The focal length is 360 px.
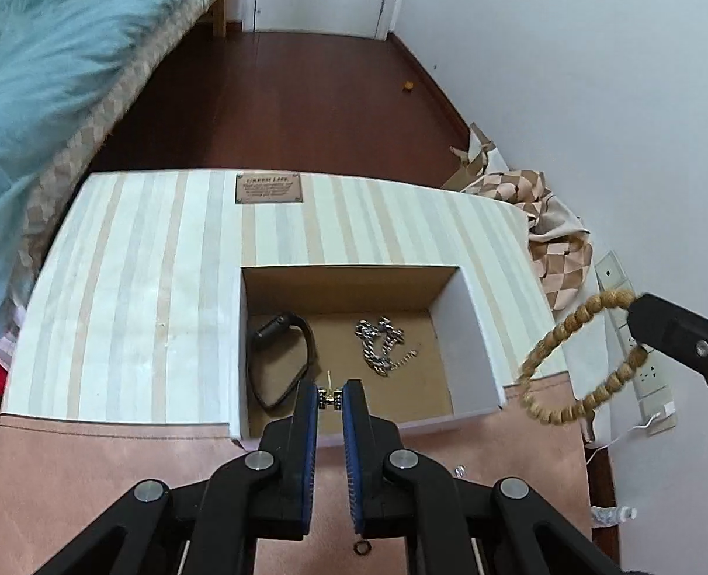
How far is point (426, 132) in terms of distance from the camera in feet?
4.471

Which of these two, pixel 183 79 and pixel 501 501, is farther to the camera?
pixel 183 79

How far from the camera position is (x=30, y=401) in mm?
204

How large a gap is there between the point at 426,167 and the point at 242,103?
76.1 cm

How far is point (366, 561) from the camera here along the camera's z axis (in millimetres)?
209

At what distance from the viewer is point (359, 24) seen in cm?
186.3

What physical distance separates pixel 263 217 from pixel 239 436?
242 millimetres

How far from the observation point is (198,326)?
28.4 cm

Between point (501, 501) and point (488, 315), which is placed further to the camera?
point (488, 315)

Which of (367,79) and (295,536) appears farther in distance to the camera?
(367,79)

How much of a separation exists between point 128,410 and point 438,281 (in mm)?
277

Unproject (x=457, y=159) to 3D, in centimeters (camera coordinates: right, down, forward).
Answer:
(40.7, -50.0, 129.8)

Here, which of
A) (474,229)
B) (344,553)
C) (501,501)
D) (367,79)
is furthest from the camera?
(367,79)

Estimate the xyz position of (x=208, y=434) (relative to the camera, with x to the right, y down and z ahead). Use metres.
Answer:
(-0.109, 0.111, 0.239)

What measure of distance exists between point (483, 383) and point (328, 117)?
1.280 m

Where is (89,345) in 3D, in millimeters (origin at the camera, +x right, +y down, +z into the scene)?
(-231, 50, 248)

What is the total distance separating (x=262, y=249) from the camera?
339 millimetres

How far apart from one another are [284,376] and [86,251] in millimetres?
248

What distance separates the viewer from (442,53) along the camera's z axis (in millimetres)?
1409

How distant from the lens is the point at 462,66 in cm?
127.2

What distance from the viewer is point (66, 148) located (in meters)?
0.372

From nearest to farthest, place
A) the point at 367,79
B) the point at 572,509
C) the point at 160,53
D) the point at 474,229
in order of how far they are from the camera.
the point at 572,509, the point at 474,229, the point at 160,53, the point at 367,79

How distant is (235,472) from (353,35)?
8.282 feet
